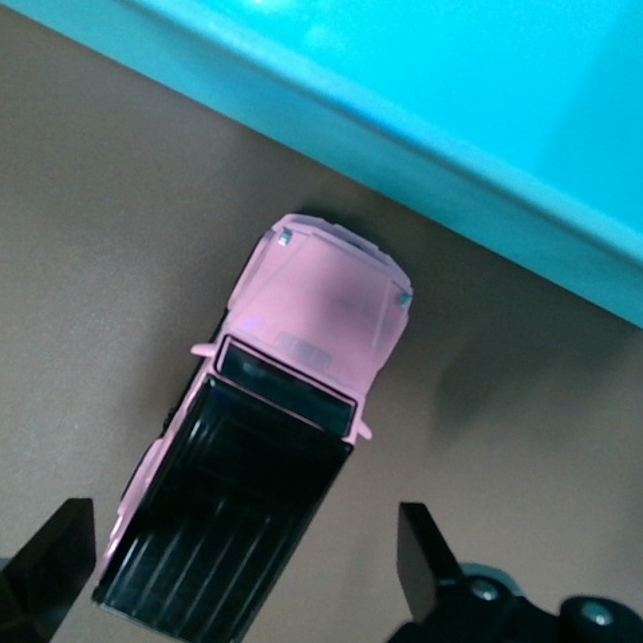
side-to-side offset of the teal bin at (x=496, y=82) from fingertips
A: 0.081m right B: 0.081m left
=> A
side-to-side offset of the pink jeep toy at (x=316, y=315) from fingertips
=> 0.020m right
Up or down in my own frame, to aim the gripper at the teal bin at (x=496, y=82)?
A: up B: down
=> A
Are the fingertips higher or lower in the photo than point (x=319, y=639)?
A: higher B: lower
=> A
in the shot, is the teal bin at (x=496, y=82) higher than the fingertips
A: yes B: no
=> A
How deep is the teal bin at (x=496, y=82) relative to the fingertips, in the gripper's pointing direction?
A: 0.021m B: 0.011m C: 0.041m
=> A
